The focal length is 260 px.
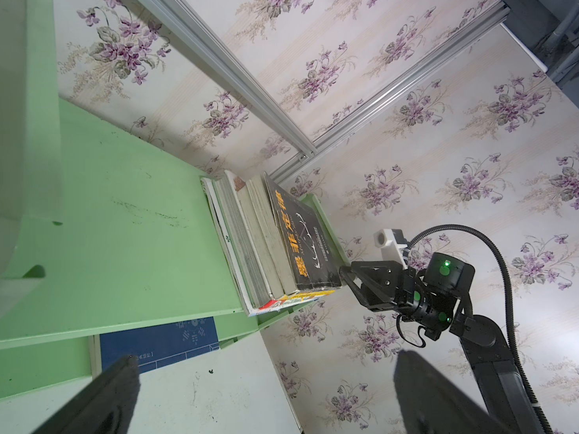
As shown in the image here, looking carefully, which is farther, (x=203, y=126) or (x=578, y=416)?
(x=578, y=416)

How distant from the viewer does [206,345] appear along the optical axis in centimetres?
40.0

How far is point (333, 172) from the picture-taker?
83.8 cm

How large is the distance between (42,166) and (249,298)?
0.812 feet

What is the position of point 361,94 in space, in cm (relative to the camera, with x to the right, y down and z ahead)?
(19.5, -31.4, 74.5)

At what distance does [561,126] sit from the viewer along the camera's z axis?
660 mm

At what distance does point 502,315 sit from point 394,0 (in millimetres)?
702

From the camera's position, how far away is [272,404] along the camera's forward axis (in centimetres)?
67.6

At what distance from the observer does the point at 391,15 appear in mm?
568

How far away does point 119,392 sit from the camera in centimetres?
7.9

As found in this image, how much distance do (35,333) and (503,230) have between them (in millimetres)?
857

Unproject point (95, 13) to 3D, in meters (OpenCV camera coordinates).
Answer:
(-0.241, -0.237, 0.310)

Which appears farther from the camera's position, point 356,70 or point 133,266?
point 356,70

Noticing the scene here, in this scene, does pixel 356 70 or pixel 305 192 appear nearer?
pixel 356 70

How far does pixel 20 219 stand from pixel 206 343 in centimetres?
37.5

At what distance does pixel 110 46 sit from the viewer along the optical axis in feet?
1.14

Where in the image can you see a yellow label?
(296, 297)

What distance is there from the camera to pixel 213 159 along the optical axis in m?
0.68
